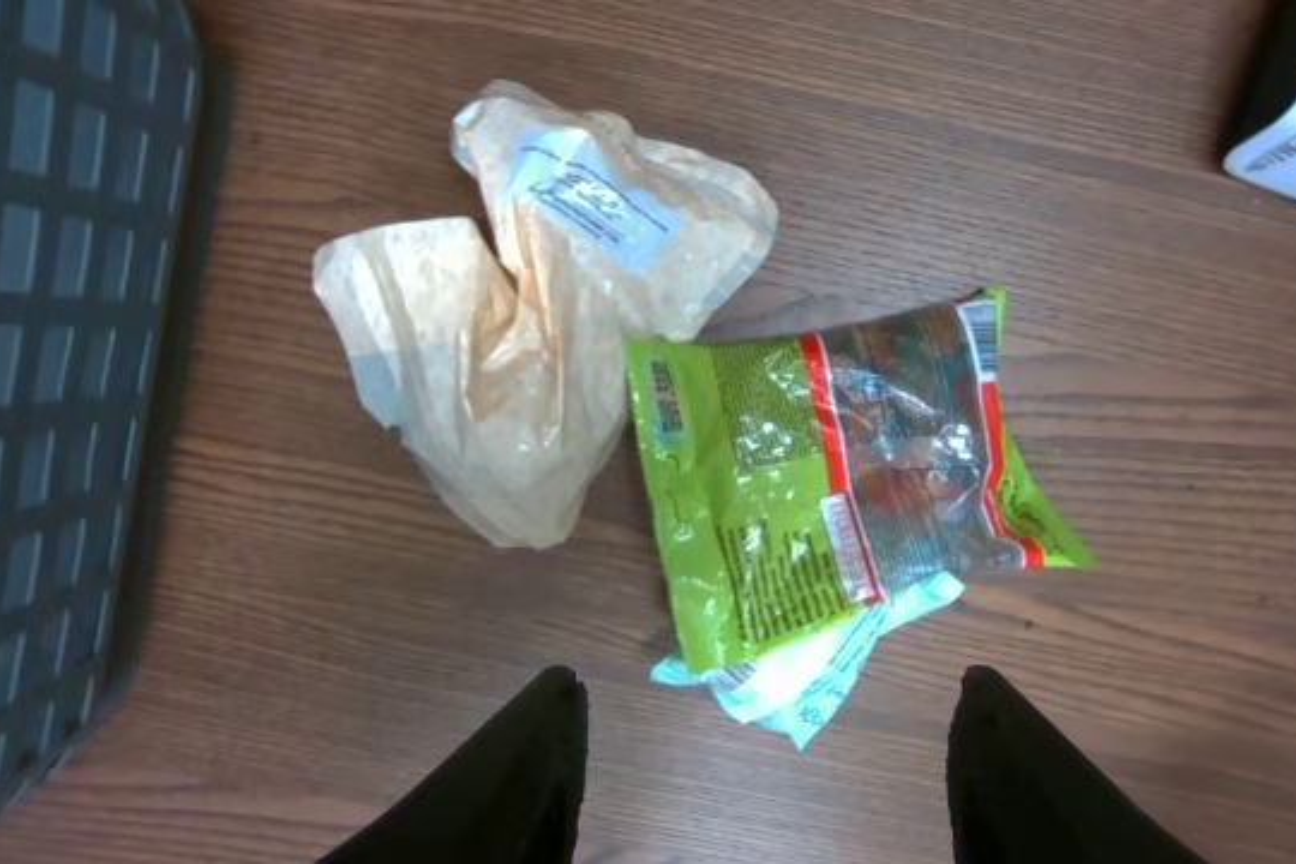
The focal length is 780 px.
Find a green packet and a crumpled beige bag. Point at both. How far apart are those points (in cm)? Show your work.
Green packet: pixel (826, 481), depth ≈ 33.7 cm
Crumpled beige bag: pixel (529, 315), depth ≈ 30.2 cm
Gap across the image ≈ 13.6 cm
Depth gap = 33.7 - 30.2 = 3.5 cm
Distance = sqrt(gap across the image^2 + depth gap^2) = sqrt(13.6^2 + 3.5^2) = 14.0 cm
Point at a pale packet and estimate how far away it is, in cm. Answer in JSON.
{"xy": [790, 685], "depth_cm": 33.7}
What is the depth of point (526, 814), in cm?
7.1
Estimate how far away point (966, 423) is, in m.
0.343
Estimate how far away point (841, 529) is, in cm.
33.5
